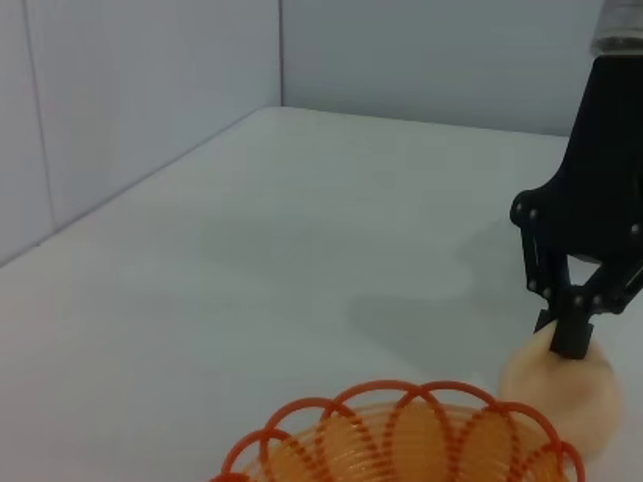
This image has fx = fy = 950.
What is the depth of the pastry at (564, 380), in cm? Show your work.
True size ~ 5.7 cm
Endpoints: (520, 348), (620, 422)
Size in pixels = sqrt((620 - 520)**2 + (422 - 348)**2) = 124 px
Distance = focal length * true size / size in pixels = 950 * 5.7 / 124 = 43.7 cm
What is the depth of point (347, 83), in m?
0.91
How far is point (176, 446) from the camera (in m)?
0.44
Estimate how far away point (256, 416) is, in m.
0.46
